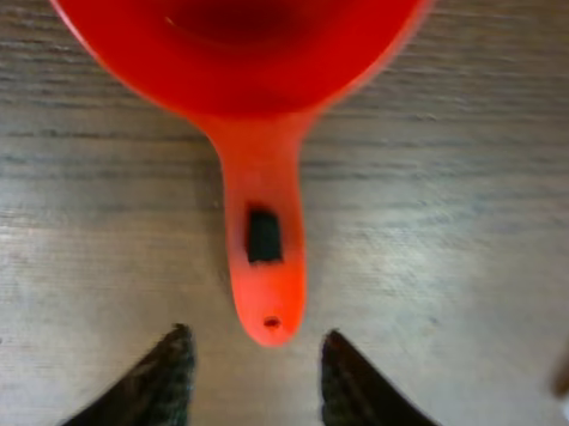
Using depth, how far is point column 483, row 261 from point column 386, row 309? Measure in metres. Answer in JSON. -> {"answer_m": 0.037}
How far away does point column 470, row 221 sit from the point where this was shot? Measure in metres. Answer in JSON. -> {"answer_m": 0.125}
what depth is point column 374, row 139 at
Measure in metres. Answer in JSON. -> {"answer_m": 0.106}
Which one's further back, point column 133, row 129 or point column 286, row 350? Answer in JSON. -> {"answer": "point column 286, row 350"}
Estimate the distance from the camera to point column 386, row 309. Measure in metres. Answer in JSON. -> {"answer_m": 0.143}
